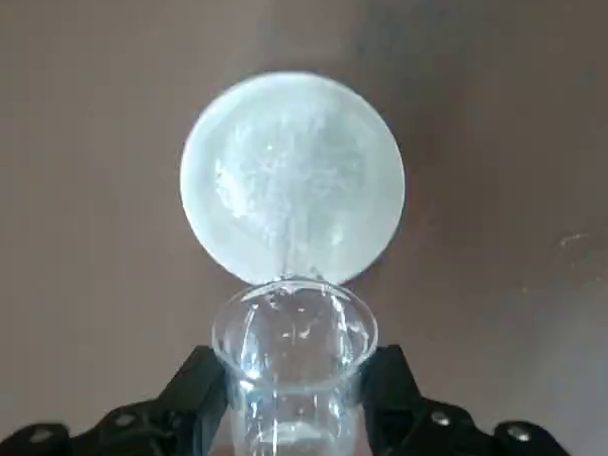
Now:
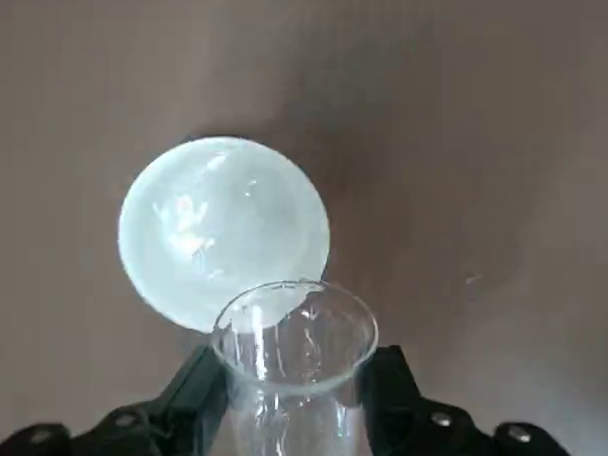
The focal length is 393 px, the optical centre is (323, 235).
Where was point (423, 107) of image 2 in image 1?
[523, 33]
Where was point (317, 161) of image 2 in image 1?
[395, 104]
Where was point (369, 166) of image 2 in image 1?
[455, 108]
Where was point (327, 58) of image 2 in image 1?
out of view
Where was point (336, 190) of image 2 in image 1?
[416, 137]
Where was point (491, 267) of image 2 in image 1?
[598, 227]
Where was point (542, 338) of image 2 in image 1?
out of view
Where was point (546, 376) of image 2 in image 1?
out of view
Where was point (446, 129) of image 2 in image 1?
[551, 60]
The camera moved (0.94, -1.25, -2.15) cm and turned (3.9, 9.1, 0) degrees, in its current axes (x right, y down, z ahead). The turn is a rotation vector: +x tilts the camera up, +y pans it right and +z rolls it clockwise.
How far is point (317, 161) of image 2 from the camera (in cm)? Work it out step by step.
Match in image 1: (395, 104)
Lens distortion: small
Corrected for the turn = (395, 104) rotated by (-3.9, -9.1, 0) degrees = (331, 135)
Parallax in y = 135 - 161 = -26 px
Pixels from centre = 135 - 235 = -100 px
Depth = (focal length * move down - pixels from centre * move ahead) / parallax = (393 * (-1.25) - (-100) * (-2.15)) / (-26) = (-491.25 - 215) / (-26) = -706.25 / (-26) = 27.2 cm
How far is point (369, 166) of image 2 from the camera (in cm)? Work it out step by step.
Match in image 1: (455, 108)
Lens distortion: small
Corrected for the turn = (455, 108) rotated by (-3.9, -9.1, 0) degrees = (387, 141)
Parallax in y = 141 - 166 = -25 px
Pixels from centre = 141 - 235 = -94 px
Depth = (focal length * move down - pixels from centre * move ahead) / parallax = (393 * (-1.25) - (-94) * (-2.15)) / (-25) = (-491.25 - 202.1) / (-25) = -693.35 / (-25) = 27.7 cm
